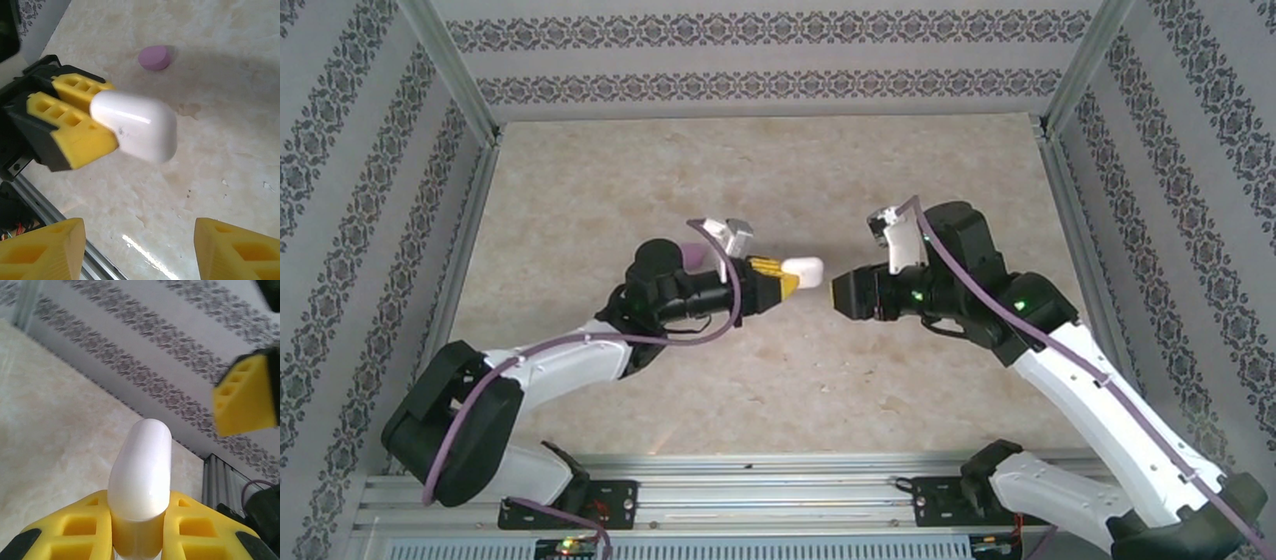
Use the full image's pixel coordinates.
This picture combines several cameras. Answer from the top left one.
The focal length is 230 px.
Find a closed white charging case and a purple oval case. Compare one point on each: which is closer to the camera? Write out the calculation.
Closed white charging case: pixel (141, 125), depth ≈ 12.8 cm
Purple oval case: pixel (154, 58), depth ≈ 41.6 cm
Depths: 12.8 < 41.6
Answer: closed white charging case
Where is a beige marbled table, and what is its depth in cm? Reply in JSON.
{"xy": [254, 93], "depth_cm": 33.3}
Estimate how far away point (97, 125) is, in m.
0.144
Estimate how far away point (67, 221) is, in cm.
8.5
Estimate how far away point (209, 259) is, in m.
0.076
